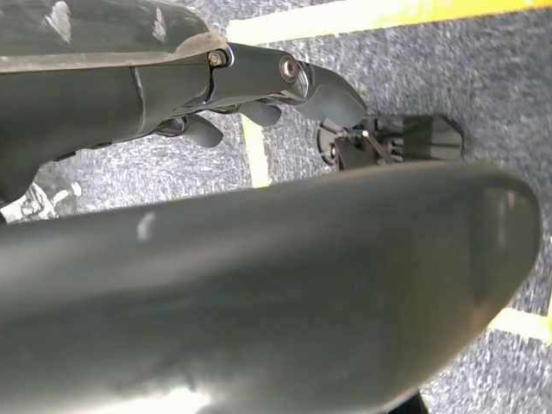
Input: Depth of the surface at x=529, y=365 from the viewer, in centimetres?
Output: 61.4
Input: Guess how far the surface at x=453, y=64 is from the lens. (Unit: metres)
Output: 0.492
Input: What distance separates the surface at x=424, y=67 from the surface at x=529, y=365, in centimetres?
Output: 50.1
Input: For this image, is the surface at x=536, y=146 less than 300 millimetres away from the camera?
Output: no
